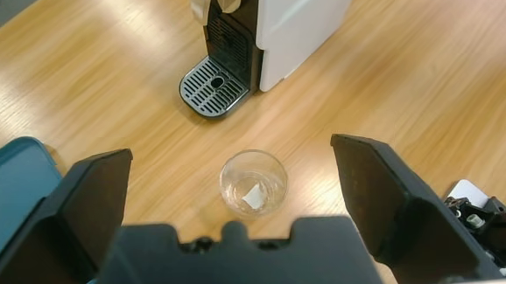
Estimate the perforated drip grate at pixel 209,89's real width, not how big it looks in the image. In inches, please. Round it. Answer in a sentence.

Edge to edge, the perforated drip grate at pixel 209,89 spans 3in.

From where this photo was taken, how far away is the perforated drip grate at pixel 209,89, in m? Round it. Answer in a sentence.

From the viewpoint of this photo, the perforated drip grate at pixel 209,89 is 0.37m away.

